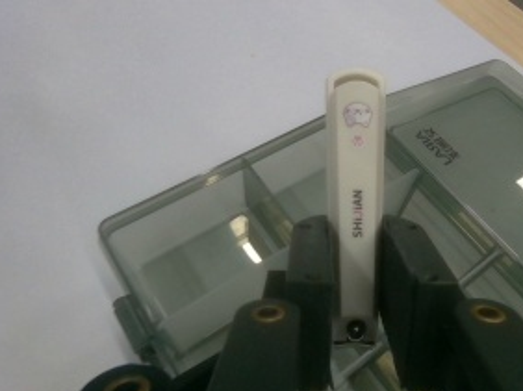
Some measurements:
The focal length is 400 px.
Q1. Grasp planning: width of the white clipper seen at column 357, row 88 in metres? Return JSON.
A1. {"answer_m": 0.011}

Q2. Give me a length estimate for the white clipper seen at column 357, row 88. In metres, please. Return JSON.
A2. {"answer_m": 0.060}

